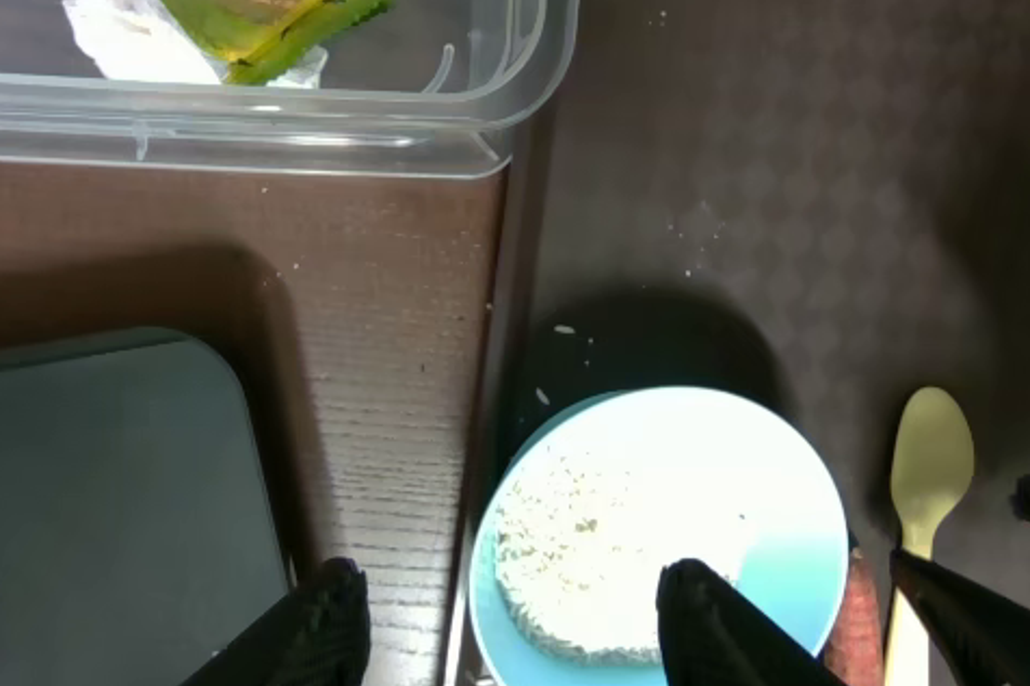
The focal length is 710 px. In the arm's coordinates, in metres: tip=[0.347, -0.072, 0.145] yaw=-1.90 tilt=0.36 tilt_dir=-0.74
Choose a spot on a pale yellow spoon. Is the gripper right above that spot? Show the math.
Pale yellow spoon: pixel (933, 451)
Going straight down, the gripper lands at: (441, 387)
Error right in the picture ≈ 0.189 m
Error up in the picture ≈ -0.028 m
Picture right, in the arm's axes = (cos(yaw), sin(yaw)) = (cos(-1.90), sin(-1.90)) = (-0.323, -0.946)
Picture up, in the arm's axes = (-sin(yaw), cos(yaw)) = (0.946, -0.323)
Move = error right × picture right + error up × picture up = 0.189 × (-0.323, -0.946) + (-0.028) × (0.946, -0.323) = (-0.088, -0.170) m
Target = tip + move = (0.347, -0.072) + (-0.088, -0.170) = (0.259, -0.242) m
Distance to move = √((-0.088)² + (-0.170)²) = 0.191 m
Lined up (within 0.02 m)? 0.191 ≥ 0.02, so no
